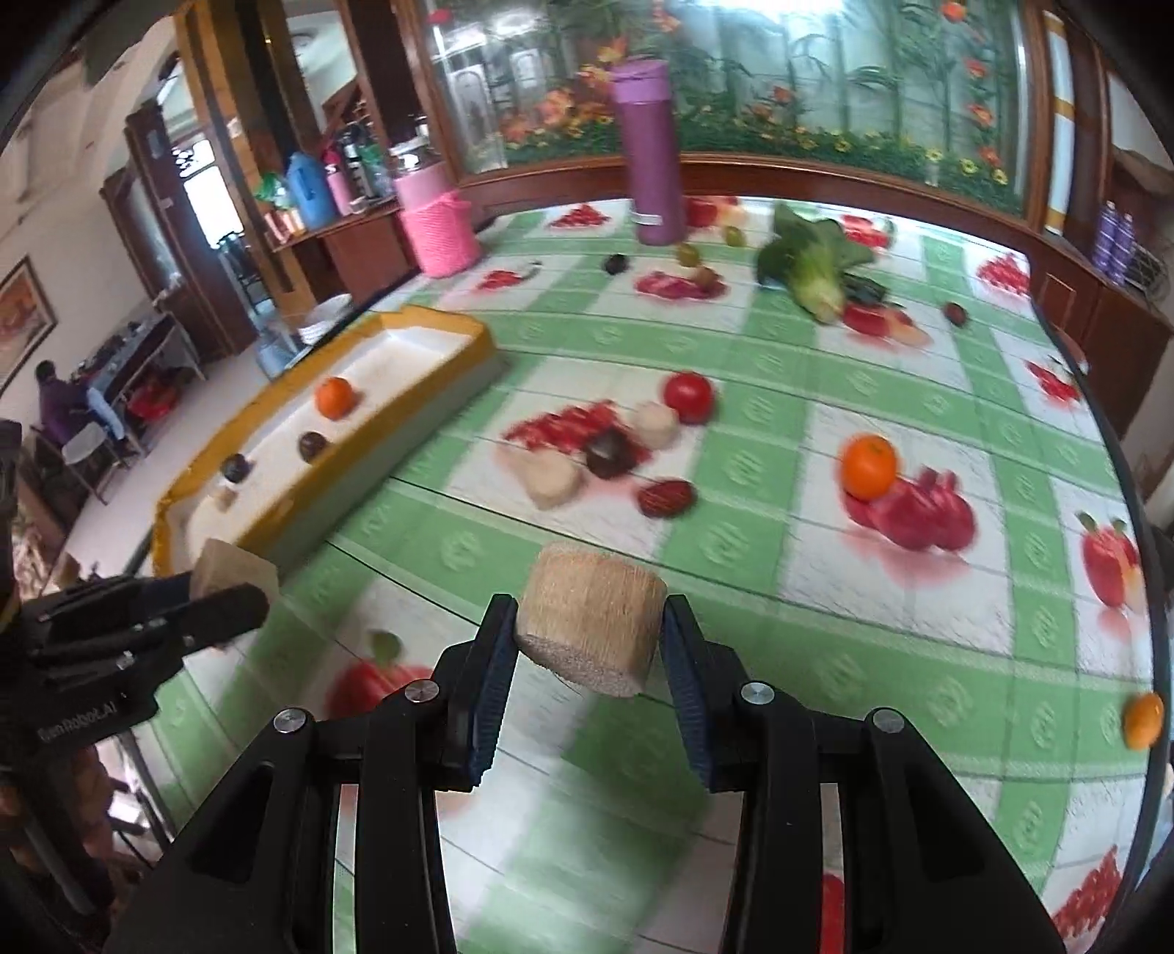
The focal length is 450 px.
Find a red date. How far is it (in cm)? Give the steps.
Position in the image: (666, 497)
Opposite edges: (638, 505), (696, 492)
Apparent size = √((696 - 638)² + (505 - 492)²) = 59 px
Actual size ≈ 2.9 cm
Depth = focal length · actual size / apparent size = 450 · 2.9 / 59 = 22.1 cm
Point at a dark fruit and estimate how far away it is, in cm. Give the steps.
Position in the image: (610, 453)
Opposite edges: (593, 436), (630, 473)
Apparent size = √((630 - 593)² + (473 - 436)²) = 52 px
Actual size ≈ 2.7 cm
Depth = focal length · actual size / apparent size = 450 · 2.7 / 52 = 23.4 cm
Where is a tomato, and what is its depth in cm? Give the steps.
Position in the image: (688, 397)
Opposite edges: (661, 397), (715, 399)
Apparent size = √((715 - 661)² + (399 - 397)²) = 54 px
Actual size ≈ 3.1 cm
Depth = focal length · actual size / apparent size = 450 · 3.1 / 54 = 25.8 cm
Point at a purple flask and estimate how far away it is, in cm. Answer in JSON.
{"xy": [651, 155], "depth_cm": 37.4}
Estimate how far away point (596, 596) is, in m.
0.104
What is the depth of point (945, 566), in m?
0.170
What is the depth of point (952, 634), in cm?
14.9
